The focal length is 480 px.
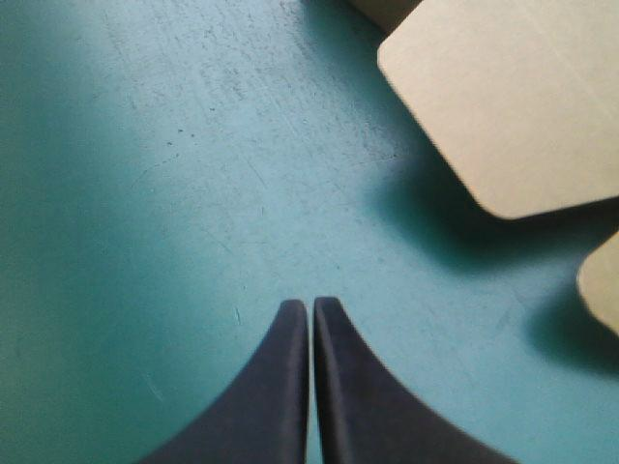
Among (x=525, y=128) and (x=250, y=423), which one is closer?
(x=250, y=423)

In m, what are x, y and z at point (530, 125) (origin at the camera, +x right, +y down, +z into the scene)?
(0.096, -0.036, 0.207)

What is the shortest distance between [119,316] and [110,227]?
61 mm

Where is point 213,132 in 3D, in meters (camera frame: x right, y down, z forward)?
(-0.067, -0.055, 0.345)

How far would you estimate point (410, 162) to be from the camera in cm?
32.7

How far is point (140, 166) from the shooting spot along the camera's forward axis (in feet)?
1.076

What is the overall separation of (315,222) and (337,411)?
0.230 metres

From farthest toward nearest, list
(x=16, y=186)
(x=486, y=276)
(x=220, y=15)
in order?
(x=220, y=15)
(x=16, y=186)
(x=486, y=276)

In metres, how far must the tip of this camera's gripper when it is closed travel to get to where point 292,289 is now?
0.155

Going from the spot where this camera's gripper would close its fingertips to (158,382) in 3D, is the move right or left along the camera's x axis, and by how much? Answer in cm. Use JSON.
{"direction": "left", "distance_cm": 7.7}

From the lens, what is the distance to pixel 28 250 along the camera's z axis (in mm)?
292

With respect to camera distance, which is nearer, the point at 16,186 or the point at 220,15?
the point at 16,186

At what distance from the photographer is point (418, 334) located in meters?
0.259

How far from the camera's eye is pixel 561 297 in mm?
270

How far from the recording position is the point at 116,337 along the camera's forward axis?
260 mm

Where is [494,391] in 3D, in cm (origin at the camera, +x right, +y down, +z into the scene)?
(9.5, 9.2, 24.2)

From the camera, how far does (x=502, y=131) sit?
214 mm

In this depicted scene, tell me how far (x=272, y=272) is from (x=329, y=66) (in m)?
0.188

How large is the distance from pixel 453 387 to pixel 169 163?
0.735ft

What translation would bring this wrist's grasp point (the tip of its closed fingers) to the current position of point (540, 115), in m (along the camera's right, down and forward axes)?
(0.098, -0.071, 0.084)

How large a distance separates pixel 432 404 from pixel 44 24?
429 mm

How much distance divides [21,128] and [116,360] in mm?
199

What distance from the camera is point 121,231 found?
299mm

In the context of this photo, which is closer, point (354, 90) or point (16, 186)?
point (16, 186)

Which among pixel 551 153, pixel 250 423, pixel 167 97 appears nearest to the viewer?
pixel 250 423

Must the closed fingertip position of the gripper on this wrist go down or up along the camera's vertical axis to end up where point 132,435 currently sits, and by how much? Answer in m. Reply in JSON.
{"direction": "down", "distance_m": 0.078}

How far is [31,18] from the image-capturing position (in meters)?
0.427
